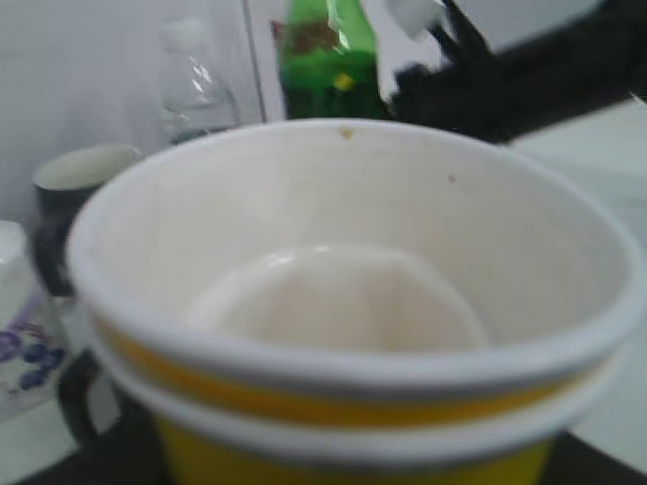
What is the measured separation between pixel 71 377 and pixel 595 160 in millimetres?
440

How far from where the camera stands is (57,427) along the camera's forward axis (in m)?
0.265

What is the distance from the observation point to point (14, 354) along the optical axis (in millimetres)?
261

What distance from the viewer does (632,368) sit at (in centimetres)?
25.3

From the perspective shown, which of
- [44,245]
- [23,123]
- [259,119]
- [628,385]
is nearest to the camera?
[628,385]

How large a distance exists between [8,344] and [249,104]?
36.1cm

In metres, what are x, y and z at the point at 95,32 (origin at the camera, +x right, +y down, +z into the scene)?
(-0.197, -0.167, 0.433)

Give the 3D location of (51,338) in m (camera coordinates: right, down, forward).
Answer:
(-0.147, 0.061, 0.271)

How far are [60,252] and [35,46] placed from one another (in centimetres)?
20.1

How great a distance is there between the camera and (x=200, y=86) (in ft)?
1.327

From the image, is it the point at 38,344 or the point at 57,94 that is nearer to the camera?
the point at 38,344

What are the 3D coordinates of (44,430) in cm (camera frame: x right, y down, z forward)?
(-14.7, 10.8, 26.5)

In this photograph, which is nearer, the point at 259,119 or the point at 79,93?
the point at 79,93

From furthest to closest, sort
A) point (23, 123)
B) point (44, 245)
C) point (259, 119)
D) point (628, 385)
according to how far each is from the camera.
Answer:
point (259, 119), point (23, 123), point (44, 245), point (628, 385)

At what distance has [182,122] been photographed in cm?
39.2

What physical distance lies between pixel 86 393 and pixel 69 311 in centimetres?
14.0

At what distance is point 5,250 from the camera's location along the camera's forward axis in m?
0.252

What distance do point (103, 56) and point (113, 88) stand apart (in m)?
0.029

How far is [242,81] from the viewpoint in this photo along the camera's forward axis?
53.3cm

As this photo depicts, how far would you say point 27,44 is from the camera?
406 millimetres

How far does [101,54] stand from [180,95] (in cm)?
10.7

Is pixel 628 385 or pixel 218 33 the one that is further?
pixel 218 33

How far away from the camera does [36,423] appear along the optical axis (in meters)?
0.269
